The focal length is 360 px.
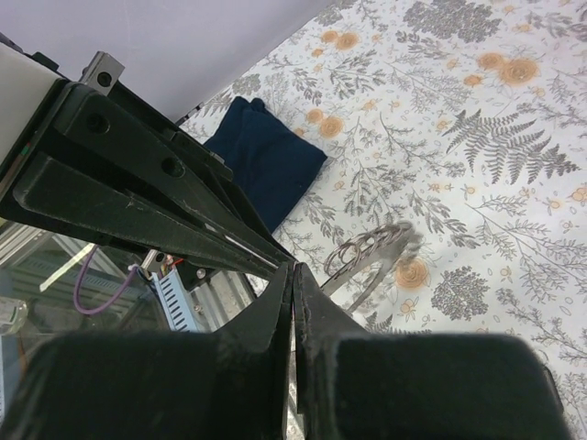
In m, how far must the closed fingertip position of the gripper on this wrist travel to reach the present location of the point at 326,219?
0.35

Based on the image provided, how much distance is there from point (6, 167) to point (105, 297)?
0.54 m

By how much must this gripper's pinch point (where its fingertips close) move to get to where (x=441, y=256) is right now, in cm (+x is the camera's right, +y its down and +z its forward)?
(17.2, 1.9, 27.4)

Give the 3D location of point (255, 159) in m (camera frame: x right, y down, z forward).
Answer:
(-0.063, -0.098, 0.546)

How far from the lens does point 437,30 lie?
1.827 ft

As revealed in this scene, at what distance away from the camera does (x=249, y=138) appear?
21.70 inches

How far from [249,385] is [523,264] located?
16.88 inches

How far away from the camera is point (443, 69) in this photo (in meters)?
0.53

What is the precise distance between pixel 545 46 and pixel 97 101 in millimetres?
570

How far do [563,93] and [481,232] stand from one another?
0.21 meters

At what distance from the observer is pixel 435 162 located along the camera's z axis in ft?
1.55

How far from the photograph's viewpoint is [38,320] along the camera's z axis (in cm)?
64.9

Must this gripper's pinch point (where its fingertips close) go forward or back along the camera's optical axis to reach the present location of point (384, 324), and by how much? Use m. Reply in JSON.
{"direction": "forward", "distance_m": 0.269}

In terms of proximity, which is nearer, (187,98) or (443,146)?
(443,146)

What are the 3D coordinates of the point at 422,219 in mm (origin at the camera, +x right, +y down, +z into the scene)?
(158, -6, 450)

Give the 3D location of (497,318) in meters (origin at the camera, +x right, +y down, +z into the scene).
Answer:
(0.213, 0.100, 0.377)

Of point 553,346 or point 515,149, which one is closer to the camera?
point 553,346

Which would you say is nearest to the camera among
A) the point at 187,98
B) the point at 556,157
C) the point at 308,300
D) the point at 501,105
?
the point at 308,300

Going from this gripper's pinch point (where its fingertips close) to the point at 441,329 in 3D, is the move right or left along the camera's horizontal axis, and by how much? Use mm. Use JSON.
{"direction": "right", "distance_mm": 160}

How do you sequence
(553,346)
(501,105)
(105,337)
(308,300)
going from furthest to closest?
(501,105) > (553,346) > (308,300) > (105,337)

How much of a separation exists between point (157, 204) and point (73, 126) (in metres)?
0.04

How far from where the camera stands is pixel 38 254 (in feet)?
2.38

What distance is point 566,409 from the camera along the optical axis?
0.33m

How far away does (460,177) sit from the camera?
0.45m

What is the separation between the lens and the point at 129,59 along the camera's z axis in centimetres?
64.8

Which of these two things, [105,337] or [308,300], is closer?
[105,337]

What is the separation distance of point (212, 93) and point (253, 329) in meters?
0.74
